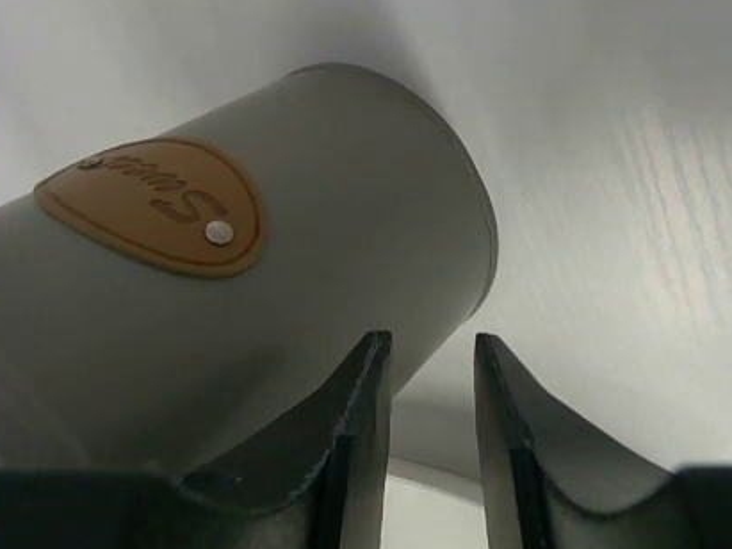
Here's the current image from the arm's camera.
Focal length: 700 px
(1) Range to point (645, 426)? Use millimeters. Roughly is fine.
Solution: 216mm
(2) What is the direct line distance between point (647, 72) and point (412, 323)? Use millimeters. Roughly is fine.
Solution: 87mm
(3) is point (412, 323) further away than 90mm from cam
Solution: yes
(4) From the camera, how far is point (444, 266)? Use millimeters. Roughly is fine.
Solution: 197mm
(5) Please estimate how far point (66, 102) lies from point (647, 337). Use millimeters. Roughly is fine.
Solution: 273mm
